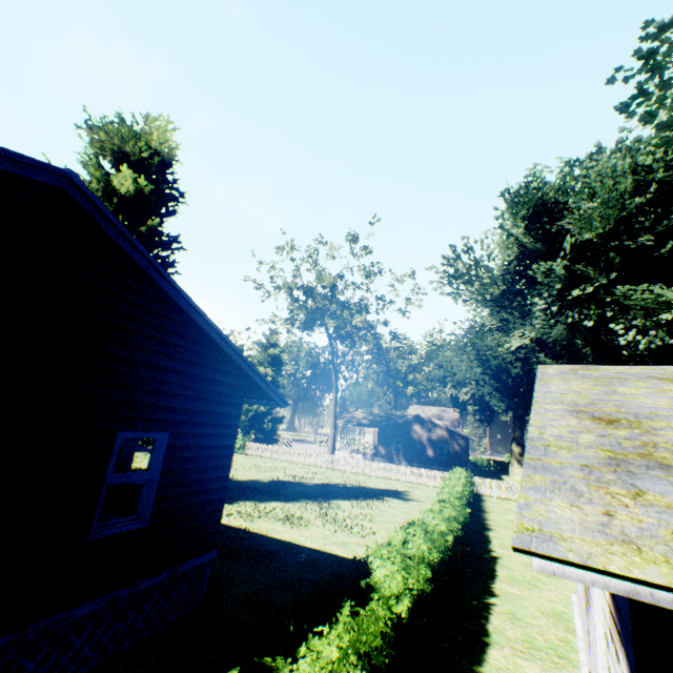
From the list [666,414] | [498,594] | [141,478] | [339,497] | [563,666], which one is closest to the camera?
[666,414]

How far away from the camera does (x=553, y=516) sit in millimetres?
1917

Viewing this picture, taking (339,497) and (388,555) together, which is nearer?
(388,555)

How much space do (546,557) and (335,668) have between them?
2.92 meters

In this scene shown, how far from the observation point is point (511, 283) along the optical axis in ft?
57.9

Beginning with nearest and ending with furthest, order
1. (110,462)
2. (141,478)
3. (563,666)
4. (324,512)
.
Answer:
(110,462) → (141,478) → (563,666) → (324,512)

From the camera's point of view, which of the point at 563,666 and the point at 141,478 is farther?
the point at 563,666

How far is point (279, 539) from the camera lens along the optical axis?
466 inches

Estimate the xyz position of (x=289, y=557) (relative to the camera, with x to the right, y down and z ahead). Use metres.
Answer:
(-1.45, 6.85, 10.41)

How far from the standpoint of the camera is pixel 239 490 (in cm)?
1867

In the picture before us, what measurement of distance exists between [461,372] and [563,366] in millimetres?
37489

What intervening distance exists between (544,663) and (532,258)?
14558mm

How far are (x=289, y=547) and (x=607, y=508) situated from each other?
37.9 feet

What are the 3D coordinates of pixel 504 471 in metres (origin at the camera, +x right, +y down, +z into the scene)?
(27.88, 22.46, 55.94)

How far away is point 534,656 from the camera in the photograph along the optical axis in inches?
272

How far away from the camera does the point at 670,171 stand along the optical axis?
1270cm

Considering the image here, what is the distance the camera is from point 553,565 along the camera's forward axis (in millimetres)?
1685

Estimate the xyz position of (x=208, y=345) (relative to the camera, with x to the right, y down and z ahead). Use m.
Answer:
(-2.77, 0.19, 7.29)

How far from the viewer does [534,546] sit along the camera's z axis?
168 cm

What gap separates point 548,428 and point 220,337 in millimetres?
5764

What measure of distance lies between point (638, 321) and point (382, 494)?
17.5 meters

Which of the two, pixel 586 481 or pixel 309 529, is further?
pixel 309 529

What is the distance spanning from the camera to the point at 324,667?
12.1 feet
